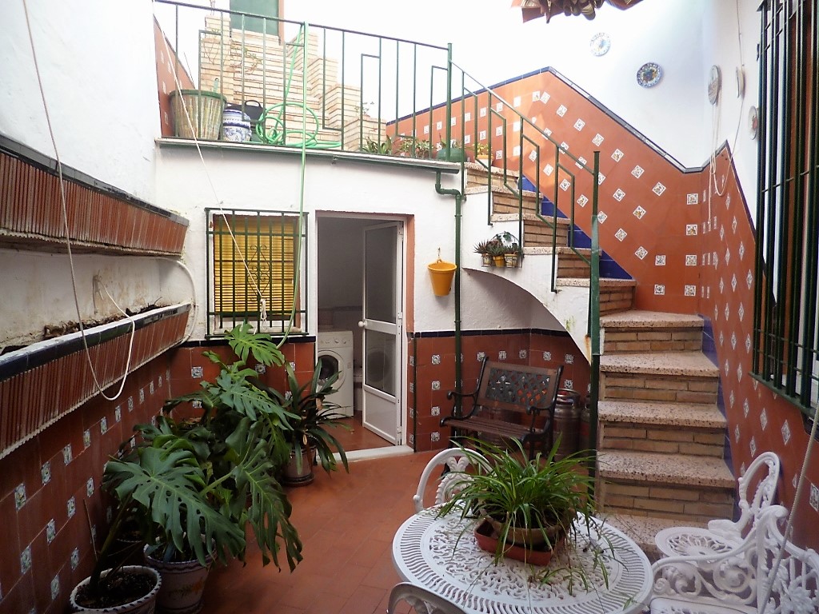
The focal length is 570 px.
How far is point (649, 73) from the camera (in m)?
3.94
